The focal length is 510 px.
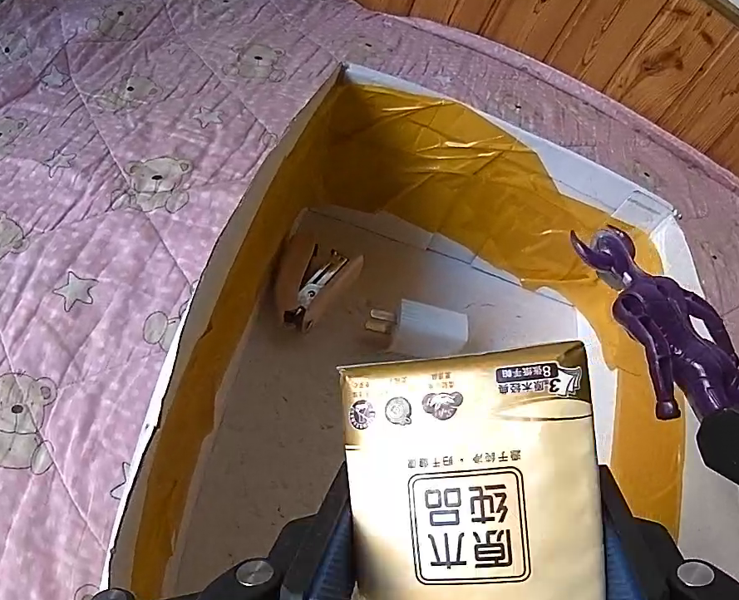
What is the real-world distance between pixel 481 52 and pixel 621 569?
636 mm

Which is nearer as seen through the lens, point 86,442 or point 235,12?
point 86,442

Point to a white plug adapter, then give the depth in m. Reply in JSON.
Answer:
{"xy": [421, 325], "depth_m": 0.291}

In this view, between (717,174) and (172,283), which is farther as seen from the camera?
(717,174)

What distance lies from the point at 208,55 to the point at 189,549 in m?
0.42

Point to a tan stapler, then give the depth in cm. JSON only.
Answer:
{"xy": [313, 283], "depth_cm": 30.0}

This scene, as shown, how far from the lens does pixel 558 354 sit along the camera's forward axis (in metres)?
0.10

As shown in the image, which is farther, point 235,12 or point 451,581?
point 235,12

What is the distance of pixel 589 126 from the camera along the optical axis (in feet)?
1.84

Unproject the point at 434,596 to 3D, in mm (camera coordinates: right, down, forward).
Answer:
(11, 58, 88)

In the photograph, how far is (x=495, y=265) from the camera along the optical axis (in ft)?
1.17

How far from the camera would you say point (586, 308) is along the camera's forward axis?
35.1 centimetres

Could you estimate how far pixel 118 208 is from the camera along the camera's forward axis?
0.32 metres

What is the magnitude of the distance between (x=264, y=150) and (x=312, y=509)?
26.9cm

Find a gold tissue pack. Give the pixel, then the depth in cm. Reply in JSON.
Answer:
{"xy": [475, 520], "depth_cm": 8.9}

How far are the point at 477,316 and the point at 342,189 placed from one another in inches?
4.93

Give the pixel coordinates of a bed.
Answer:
[18, 213]

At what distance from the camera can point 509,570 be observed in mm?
84

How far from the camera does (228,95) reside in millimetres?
414

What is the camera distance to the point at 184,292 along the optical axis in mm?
299

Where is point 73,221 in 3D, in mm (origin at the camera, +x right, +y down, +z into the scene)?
(-206, -56, 306)

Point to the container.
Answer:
(193, 379)
